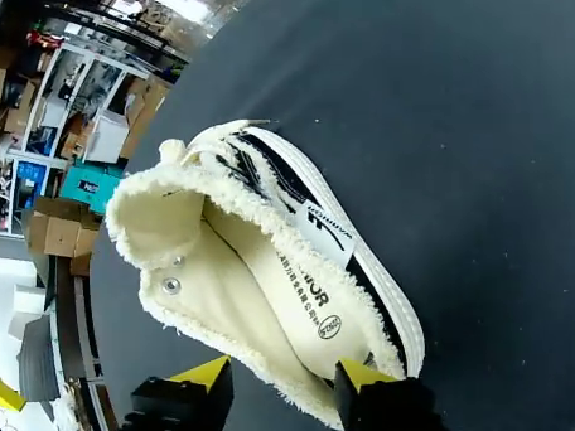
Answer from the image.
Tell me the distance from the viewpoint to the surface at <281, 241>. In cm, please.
About 10.1cm.
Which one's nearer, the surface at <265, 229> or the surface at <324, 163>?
The surface at <265, 229>.
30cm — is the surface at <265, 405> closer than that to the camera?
Yes.
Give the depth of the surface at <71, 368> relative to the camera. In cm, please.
About 107.1cm.
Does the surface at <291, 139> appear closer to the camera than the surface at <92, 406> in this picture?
Yes.
